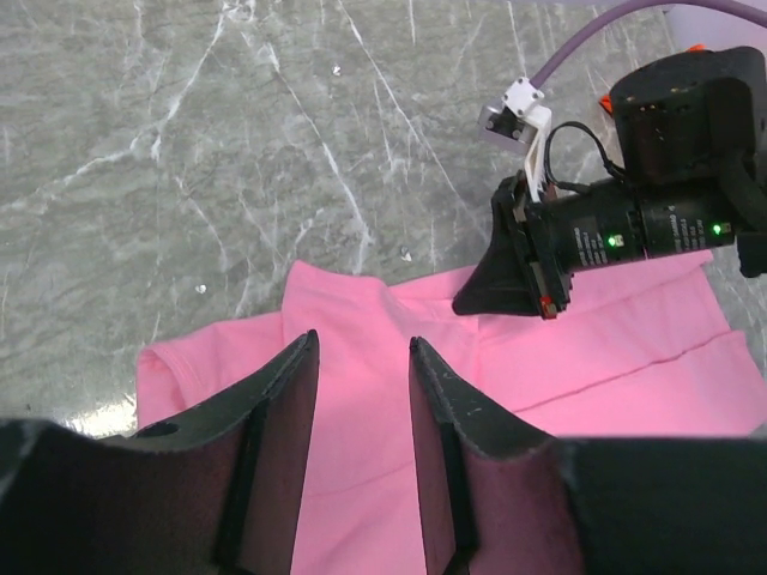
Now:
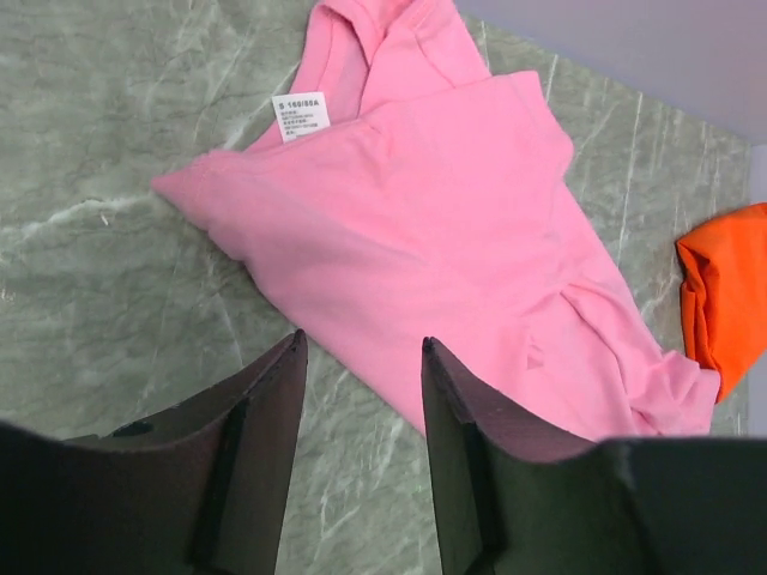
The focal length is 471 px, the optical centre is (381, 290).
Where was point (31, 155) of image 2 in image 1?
[59, 141]
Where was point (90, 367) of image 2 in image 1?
[119, 249]
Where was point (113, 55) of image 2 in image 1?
[90, 81]
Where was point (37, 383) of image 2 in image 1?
[91, 262]
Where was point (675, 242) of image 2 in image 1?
[600, 103]
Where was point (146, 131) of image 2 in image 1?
[120, 115]
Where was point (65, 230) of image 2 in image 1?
[87, 176]
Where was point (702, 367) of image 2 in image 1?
hidden
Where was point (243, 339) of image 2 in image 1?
[215, 223]
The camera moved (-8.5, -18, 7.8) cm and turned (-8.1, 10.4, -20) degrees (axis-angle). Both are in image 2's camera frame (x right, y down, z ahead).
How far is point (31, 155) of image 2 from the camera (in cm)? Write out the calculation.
In image 1: (59, 141)
Lens distortion: small
Without the rotation = (59, 141) rotated by (8.1, -10.4, 20) degrees = (-13, -112)
Parallax in y = -112 - 155 = -267 px
Pixels from centre = -112 - 290 = -402 px
Depth = (focal length * move down - pixels from centre * move ahead) / parallax = (471 * (-18) - (-402) * 7.8) / (-267) = (-8478 - (-3135.6)) / (-267) = -5342.4 / (-267) = 20.0 cm
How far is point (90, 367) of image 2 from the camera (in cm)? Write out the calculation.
In image 1: (119, 249)
Lens distortion: small
Without the rotation = (119, 249) rotated by (8.1, -10.4, 20) degrees = (30, 52)
Parallax in y = 52 - 367 = -315 px
Pixels from centre = 52 - 290 = -238 px
Depth = (focal length * move down - pixels from centre * move ahead) / parallax = (471 * (-18) - (-238) * 7.8) / (-315) = (-8478 - (-1856.4)) / (-315) = -6621.6 / (-315) = 21.0 cm
